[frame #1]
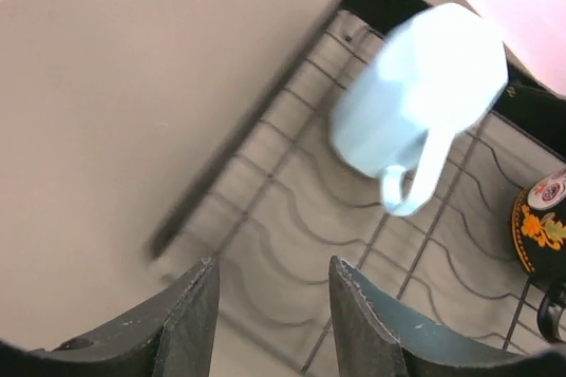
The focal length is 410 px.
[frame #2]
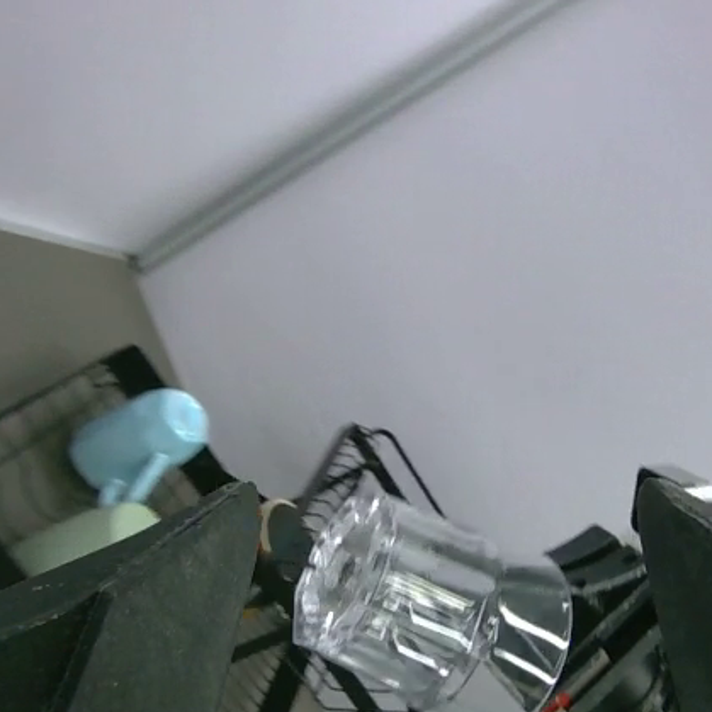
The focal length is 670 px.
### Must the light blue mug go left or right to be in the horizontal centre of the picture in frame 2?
right

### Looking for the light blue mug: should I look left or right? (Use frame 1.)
right

